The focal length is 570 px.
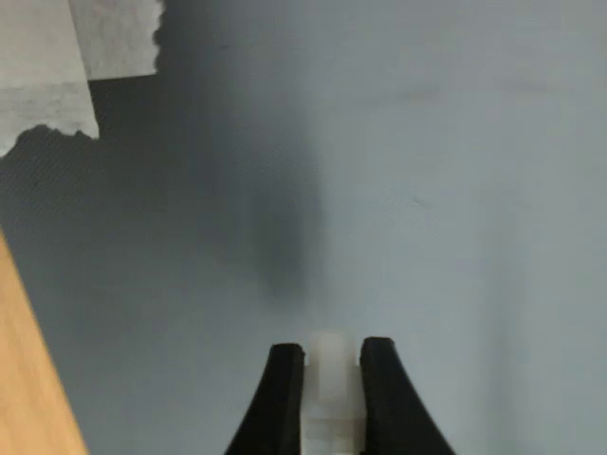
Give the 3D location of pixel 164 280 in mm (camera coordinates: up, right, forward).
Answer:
(-14, -35, 147)

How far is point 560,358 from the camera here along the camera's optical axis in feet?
0.553

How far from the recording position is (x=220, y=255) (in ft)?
0.474

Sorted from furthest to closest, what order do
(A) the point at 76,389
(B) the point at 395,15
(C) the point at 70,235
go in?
(A) the point at 76,389, (C) the point at 70,235, (B) the point at 395,15

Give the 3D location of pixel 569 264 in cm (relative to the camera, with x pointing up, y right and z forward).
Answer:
(-1.0, 7.0, 15.3)

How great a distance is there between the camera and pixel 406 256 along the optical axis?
5.83 inches

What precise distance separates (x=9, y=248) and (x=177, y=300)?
4.2 cm

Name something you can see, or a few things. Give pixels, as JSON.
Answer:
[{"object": "white terminal", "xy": [330, 372]}]

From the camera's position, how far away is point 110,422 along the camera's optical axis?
0.168 meters

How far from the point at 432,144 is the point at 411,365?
6.7 cm

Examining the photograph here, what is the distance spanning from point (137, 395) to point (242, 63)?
0.323 ft

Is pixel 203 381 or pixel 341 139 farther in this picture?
pixel 203 381

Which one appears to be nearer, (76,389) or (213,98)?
(213,98)

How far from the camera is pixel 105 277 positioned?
0.145 m

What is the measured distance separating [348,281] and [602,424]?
10.1 centimetres

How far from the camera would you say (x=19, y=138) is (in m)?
0.127

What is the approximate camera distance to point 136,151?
0.427 feet

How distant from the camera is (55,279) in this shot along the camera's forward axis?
14.5 centimetres
